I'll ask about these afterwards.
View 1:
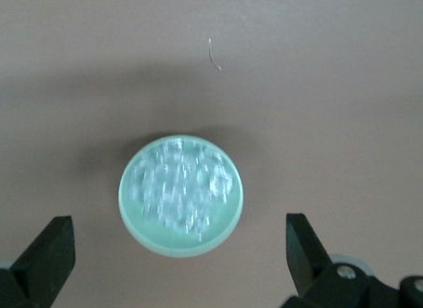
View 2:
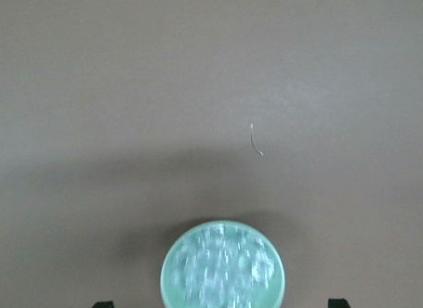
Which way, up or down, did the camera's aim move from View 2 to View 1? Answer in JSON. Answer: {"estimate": "down"}
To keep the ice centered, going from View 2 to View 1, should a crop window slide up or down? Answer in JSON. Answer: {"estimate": "up"}
